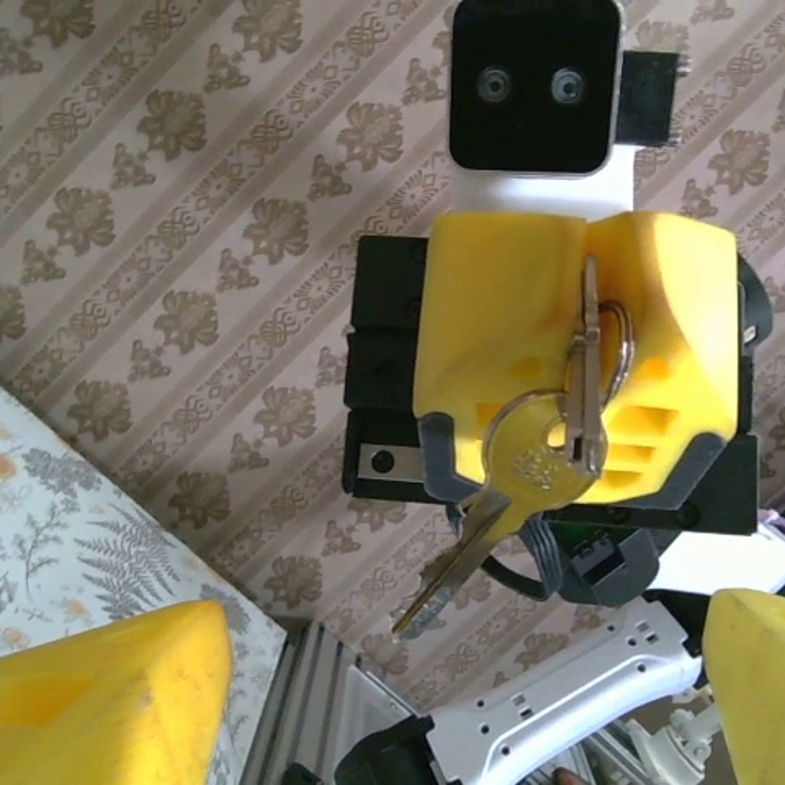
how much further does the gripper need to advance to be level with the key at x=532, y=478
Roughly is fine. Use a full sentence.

In the pointing direction, the distance still to close between the jaws and the key at x=532, y=478 is 0.02 m.

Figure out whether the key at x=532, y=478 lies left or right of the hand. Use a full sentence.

Aligning the TCP with the key at x=532, y=478 requires a shift to the right.

